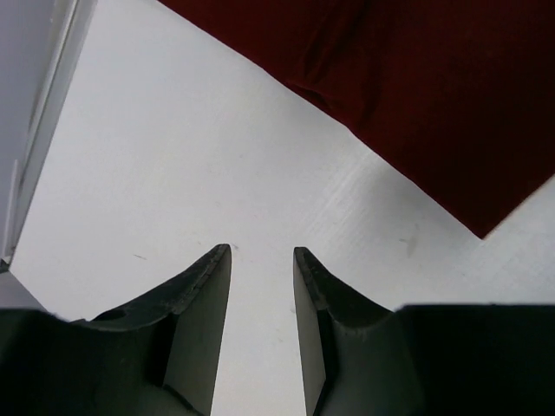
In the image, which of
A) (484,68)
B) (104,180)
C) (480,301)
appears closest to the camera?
(484,68)

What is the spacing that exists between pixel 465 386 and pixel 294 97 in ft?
0.965

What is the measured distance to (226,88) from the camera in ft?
1.061

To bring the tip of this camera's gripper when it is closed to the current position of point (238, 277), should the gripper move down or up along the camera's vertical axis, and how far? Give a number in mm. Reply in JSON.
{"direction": "down", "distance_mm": 50}

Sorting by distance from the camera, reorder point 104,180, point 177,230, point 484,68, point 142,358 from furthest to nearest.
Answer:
point 104,180, point 177,230, point 484,68, point 142,358

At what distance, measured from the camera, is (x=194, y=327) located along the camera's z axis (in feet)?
0.291

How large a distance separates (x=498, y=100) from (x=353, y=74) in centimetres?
10.0

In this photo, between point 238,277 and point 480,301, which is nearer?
point 480,301

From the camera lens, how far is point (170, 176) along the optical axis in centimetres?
36.7

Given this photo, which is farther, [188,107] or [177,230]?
[177,230]

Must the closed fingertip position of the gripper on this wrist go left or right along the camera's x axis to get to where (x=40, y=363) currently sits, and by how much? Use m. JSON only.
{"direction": "left", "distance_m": 0.020}

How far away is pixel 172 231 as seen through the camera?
14.95 inches

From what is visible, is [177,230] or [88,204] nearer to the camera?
[177,230]

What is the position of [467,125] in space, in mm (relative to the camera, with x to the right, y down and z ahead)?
(137, -62, 237)

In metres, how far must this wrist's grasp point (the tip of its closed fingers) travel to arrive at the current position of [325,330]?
0.086

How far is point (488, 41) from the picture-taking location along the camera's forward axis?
0.227 metres

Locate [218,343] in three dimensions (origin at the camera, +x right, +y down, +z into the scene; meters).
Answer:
(-0.020, 0.048, 0.125)

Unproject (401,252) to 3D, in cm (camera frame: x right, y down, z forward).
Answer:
(10.7, 3.3, 28.5)

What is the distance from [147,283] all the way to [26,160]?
0.853 feet

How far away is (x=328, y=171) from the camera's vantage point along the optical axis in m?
0.298

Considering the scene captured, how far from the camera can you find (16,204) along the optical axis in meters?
0.496

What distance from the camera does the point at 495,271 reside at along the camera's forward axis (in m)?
0.259

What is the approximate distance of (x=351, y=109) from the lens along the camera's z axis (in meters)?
0.254

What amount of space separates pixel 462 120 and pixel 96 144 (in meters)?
0.385

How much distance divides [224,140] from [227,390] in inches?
11.03

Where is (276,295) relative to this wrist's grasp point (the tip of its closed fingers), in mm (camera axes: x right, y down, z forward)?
(8, 66, 191)

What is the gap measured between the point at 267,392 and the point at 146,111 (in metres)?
0.332
